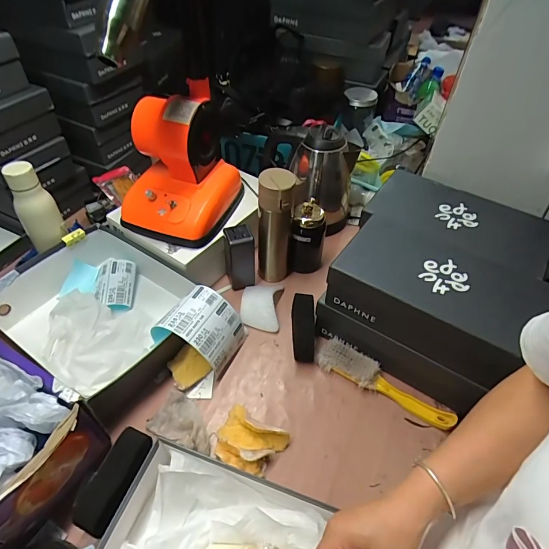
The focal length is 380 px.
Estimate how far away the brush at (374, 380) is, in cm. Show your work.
Edge pixels: (319, 347), (457, 423)
True span across the view ≈ 26.6 cm
Apparent span = √((457 - 319)² + (423 - 347)²) = 158 px
Distance from the camera = focal length × true span / apparent span = 380 × 26.6 / 158 = 64.0 cm
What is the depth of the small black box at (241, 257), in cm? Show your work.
Edge pixels: (238, 225), (242, 289)
True span across the view ≈ 12.8 cm
Apparent span = √((242 - 238)² + (289 - 225)²) = 64 px
Distance from the camera = focal length × true span / apparent span = 380 × 12.8 / 64 = 76.0 cm
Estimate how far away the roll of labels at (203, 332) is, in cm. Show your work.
Edge pixels: (171, 309), (235, 353)
True span across the view ≈ 13.6 cm
Apparent span = √((235 - 171)² + (353 - 309)²) = 78 px
Distance from the camera = focal length × true span / apparent span = 380 × 13.6 / 78 = 66.3 cm
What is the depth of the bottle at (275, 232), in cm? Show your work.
Edge pixels: (278, 168), (278, 282)
True span across the view ≈ 21.9 cm
Apparent span = 282 - 168 = 114 px
Distance from the camera = focal length × true span / apparent span = 380 × 21.9 / 114 = 73.0 cm
